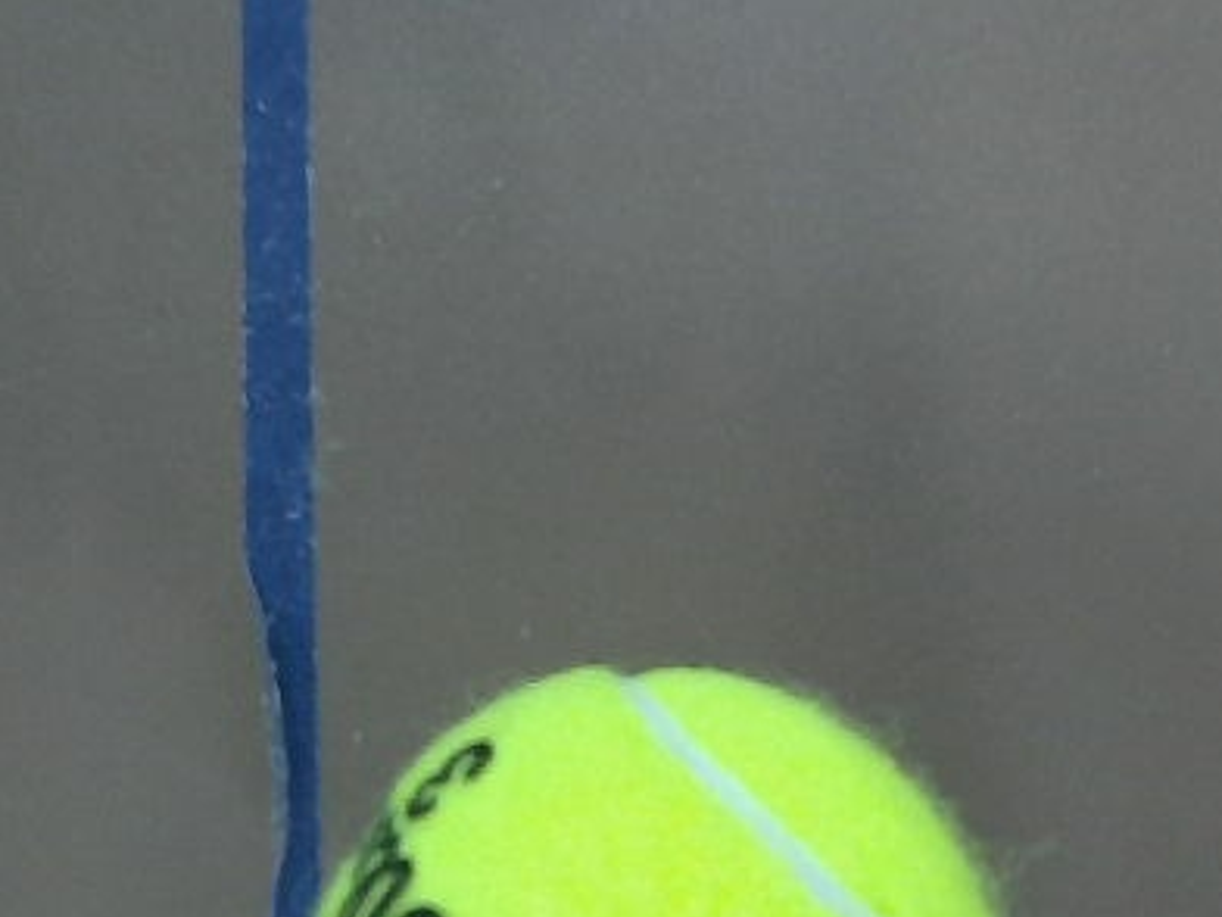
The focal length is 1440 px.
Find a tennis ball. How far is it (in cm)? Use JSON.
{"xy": [678, 843], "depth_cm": 8.5}
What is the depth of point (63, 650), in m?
0.207
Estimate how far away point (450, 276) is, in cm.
21.5
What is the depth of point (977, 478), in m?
0.211
